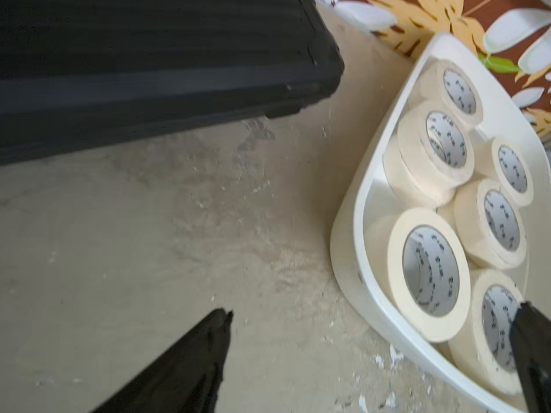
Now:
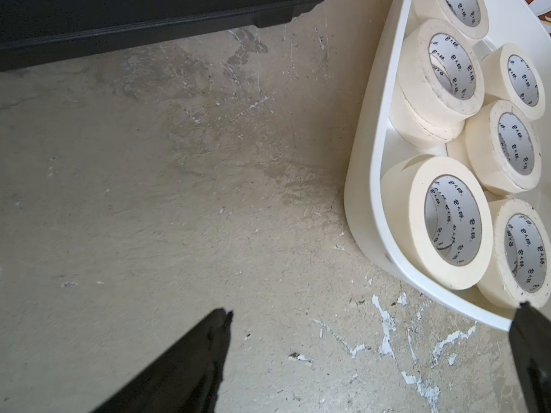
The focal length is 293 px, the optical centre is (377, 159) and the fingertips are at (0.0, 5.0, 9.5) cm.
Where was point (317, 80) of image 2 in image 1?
[317, 165]
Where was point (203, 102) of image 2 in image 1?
[210, 187]
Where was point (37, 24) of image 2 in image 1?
[77, 124]
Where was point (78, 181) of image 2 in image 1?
[77, 267]
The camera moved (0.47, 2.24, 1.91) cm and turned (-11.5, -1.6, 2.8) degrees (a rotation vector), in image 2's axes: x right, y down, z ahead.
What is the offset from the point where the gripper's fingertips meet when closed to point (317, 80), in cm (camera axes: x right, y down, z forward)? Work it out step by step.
Same point in image 1: (317, 165)
Lens distortion: small, but non-square pixels can throw off triangulation
Depth by eye: about 32.0 cm
Right of the camera: about -6.5 cm
Down from the camera: about -8.2 cm
From the fingertips = (right, down, depth) - fingertips = (-6.5, -8.2, 32.0) - (0.0, 5.0, 9.5) = (-6.5, -13.2, 22.5) cm
Is that point where the fingertips would close? no
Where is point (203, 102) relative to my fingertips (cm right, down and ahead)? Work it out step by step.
Same point in image 1: (210, 187)
Lens distortion: small, but non-square pixels can throw off triangulation
Depth by eye: about 24.8 cm
Right of the camera: about -14.7 cm
Down from the camera: about -4.5 cm
From the fingertips = (right, down, depth) - fingertips = (-14.7, -4.5, 24.8) - (0.0, 5.0, 9.5) = (-14.7, -9.5, 15.3) cm
Is that point where the fingertips would close? no
